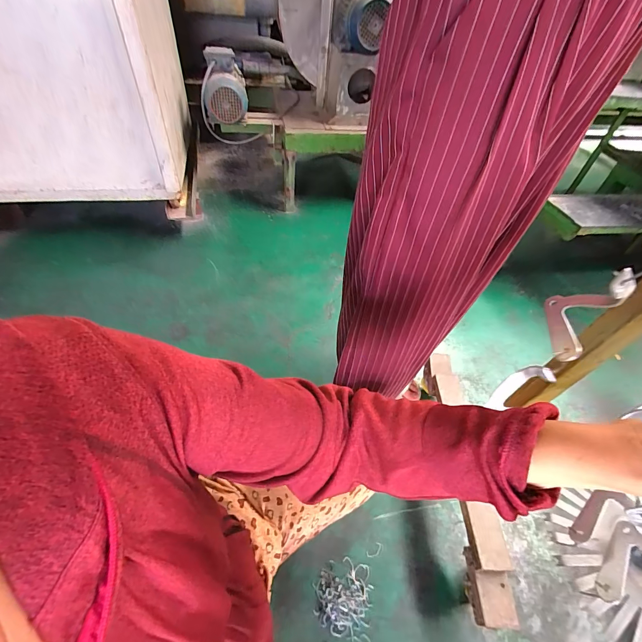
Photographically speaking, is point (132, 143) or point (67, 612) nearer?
point (67, 612)

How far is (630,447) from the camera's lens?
164mm

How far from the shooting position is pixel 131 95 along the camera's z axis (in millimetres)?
930

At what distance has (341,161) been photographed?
203.0 centimetres

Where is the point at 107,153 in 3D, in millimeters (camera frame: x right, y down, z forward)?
(-692, -543, 1056)

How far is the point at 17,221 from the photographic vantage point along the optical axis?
1.340 m

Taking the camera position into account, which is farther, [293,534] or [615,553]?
[293,534]

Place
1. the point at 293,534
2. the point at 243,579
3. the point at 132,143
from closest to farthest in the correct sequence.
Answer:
the point at 243,579 < the point at 293,534 < the point at 132,143

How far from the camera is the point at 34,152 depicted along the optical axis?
1.026 m

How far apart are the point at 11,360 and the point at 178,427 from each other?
0.280 ft

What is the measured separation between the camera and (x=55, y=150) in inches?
40.35

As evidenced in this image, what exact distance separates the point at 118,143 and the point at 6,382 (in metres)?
1.186

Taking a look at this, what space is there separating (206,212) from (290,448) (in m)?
1.470

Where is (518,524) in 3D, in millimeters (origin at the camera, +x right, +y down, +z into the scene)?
(458, 471, 754)

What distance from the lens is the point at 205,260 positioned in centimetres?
128.5

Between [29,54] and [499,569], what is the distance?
5.192ft

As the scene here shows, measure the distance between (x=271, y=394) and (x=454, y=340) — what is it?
0.985m

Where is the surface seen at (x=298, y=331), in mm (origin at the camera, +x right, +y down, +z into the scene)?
(-74, 34, 1072)

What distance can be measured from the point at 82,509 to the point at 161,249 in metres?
1.389

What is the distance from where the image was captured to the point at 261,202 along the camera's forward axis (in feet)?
5.134

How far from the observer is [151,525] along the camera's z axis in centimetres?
17.7

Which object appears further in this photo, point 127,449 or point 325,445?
point 325,445

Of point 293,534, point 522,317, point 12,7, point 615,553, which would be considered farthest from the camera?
point 522,317
